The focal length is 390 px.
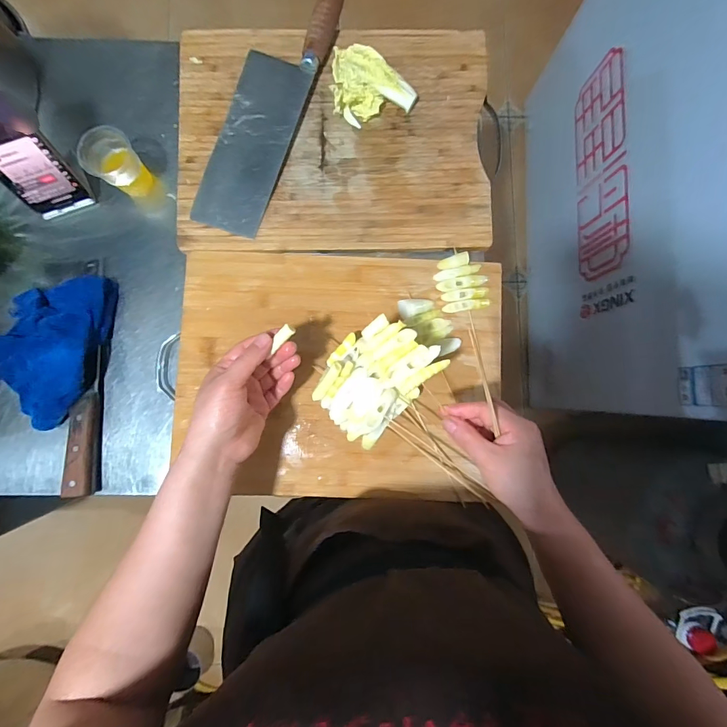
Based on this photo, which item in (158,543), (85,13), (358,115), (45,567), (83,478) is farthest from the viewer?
(85,13)

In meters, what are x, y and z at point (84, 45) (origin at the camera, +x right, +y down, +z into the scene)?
(-0.370, -0.422, 0.514)

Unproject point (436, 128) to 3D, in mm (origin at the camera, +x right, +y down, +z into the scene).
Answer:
(96, -310, 510)

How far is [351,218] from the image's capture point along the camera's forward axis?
49.5 cm

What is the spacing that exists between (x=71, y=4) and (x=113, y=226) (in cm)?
177.1

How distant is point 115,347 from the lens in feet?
1.647

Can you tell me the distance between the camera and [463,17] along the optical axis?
1.775 meters

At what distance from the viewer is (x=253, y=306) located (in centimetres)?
48.3

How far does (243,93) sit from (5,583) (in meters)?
1.661

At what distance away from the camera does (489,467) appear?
1.144ft

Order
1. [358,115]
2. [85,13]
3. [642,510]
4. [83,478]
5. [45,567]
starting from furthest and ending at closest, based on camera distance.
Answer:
[85,13] > [45,567] > [642,510] > [358,115] > [83,478]

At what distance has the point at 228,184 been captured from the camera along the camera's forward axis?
1.616 feet

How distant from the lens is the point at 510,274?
1.346 m

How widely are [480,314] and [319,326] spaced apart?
0.201m

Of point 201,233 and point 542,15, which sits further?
point 542,15

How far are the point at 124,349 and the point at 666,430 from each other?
3.286ft

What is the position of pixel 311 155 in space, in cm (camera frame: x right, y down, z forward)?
(-6.7, -27.3, 50.7)

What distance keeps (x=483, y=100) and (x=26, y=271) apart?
651mm

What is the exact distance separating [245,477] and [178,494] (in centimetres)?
12.2

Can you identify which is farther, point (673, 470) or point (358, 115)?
point (673, 470)

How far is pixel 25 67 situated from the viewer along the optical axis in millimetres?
490

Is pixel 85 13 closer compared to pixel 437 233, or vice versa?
pixel 437 233

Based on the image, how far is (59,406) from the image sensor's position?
18.83 inches
